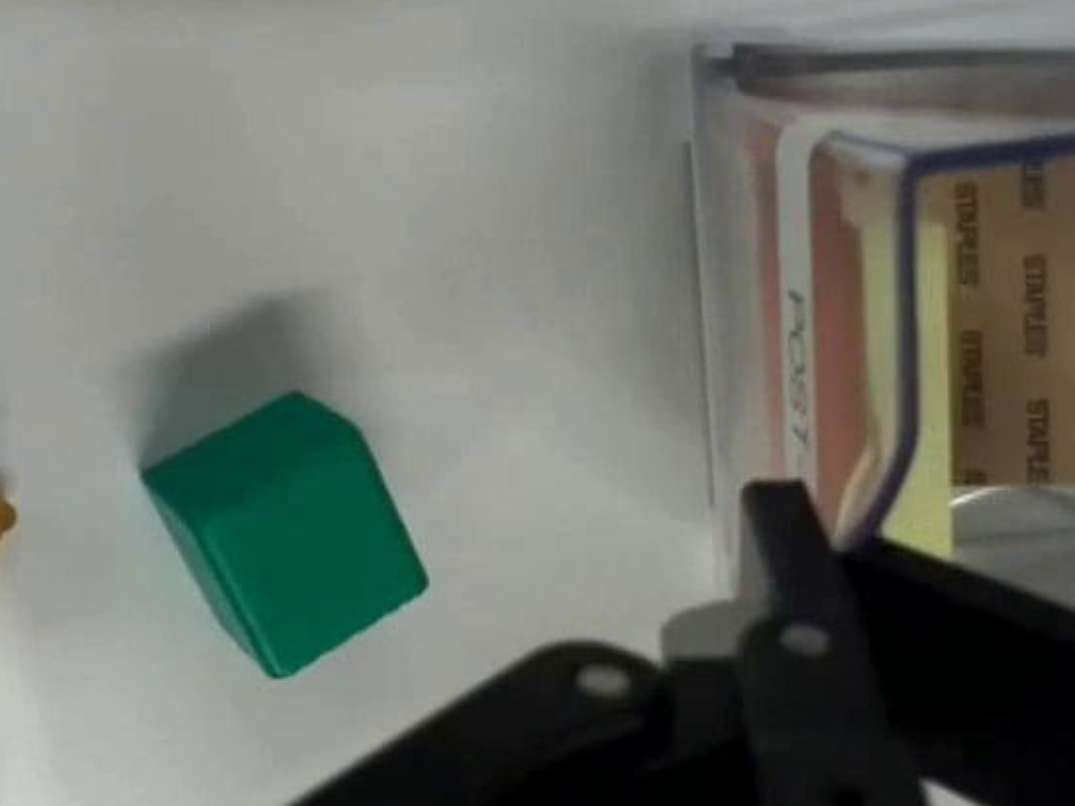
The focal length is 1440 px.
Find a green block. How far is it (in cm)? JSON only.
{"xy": [271, 499], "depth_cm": 21.6}
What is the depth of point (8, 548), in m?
0.224
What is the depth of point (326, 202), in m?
0.238
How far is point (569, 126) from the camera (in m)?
0.258
